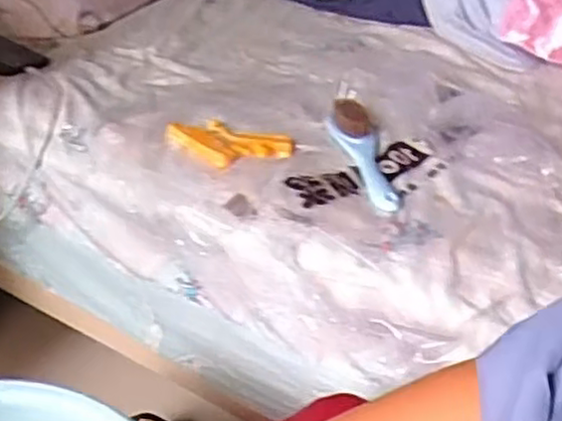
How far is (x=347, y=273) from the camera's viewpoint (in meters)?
0.712

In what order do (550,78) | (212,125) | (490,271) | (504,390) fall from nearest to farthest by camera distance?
(504,390), (490,271), (212,125), (550,78)

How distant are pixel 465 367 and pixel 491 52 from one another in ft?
2.554

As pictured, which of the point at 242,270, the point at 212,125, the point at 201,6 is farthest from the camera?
the point at 201,6

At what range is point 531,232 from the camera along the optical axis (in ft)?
2.417

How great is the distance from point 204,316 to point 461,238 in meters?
0.318

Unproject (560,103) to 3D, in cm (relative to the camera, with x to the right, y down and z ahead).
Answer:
(36.3, -13.8, 93.7)

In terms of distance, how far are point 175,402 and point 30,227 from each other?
13.91 inches

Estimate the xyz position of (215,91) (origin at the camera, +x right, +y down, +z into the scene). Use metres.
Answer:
(-0.087, -0.157, 0.936)

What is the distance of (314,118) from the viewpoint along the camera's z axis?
0.910 meters

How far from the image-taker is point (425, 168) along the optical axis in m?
0.816

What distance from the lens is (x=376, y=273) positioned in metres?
0.708

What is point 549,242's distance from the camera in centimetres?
72.0

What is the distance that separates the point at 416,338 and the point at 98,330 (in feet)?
1.632

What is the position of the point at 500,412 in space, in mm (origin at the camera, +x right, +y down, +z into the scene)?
(88, 81, 283)

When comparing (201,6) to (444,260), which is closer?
(444,260)

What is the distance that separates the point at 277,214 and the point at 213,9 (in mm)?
523

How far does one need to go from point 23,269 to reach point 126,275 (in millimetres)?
218

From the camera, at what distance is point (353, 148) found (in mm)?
841

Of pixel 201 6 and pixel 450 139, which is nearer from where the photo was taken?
pixel 450 139

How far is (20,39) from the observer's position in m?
1.053

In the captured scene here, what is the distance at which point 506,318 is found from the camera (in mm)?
663
